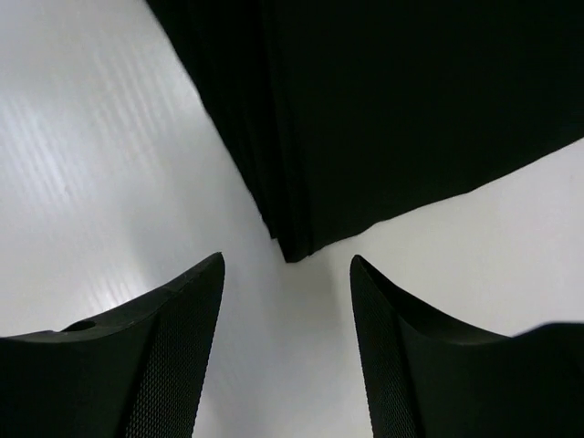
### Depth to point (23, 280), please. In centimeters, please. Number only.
18.7

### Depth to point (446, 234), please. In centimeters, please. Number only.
22.8

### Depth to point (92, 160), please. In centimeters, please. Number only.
17.9

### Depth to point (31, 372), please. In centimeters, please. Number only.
4.9

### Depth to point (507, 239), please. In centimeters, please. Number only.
23.9

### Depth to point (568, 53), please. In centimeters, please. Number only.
19.9

